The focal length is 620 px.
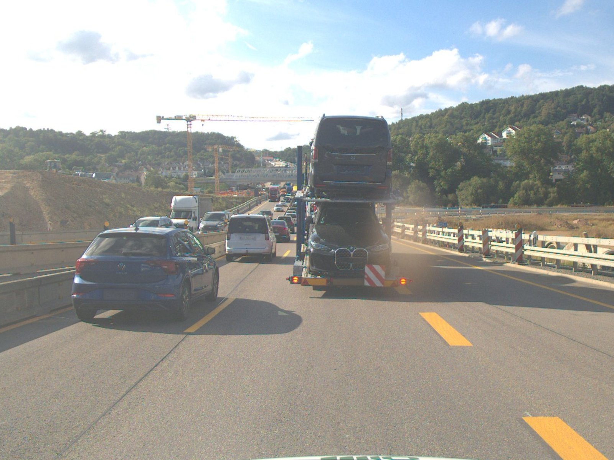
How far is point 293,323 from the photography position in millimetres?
9691

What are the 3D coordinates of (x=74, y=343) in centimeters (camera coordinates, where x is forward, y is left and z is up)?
(847, 310, -145)

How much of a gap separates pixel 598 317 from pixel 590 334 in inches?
73.2

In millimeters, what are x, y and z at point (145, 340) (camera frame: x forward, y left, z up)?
(8460, 2165, -1418)

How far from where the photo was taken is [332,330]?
9111 mm

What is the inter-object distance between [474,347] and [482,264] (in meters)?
16.3

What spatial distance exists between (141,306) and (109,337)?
0.60 meters

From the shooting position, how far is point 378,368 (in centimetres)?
665

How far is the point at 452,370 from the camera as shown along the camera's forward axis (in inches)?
260

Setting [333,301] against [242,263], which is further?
[242,263]

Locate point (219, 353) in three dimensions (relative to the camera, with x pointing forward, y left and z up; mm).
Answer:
(7510, 1046, -1413)

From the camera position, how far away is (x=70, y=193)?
55.4 metres

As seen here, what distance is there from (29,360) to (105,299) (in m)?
1.91

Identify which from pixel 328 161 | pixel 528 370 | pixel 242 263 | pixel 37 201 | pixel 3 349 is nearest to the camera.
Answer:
pixel 528 370

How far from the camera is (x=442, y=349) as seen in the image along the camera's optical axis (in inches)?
302

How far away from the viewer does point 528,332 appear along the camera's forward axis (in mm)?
8808

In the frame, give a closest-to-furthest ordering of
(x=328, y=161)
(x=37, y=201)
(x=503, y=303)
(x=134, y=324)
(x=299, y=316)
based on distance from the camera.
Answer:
(x=134, y=324), (x=299, y=316), (x=503, y=303), (x=328, y=161), (x=37, y=201)

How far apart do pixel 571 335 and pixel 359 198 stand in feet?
21.3

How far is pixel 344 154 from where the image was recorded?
1338cm

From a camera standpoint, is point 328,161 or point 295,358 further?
point 328,161

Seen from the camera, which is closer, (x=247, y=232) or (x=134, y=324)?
(x=134, y=324)

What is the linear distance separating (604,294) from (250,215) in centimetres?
1383

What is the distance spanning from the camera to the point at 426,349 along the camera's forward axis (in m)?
7.62
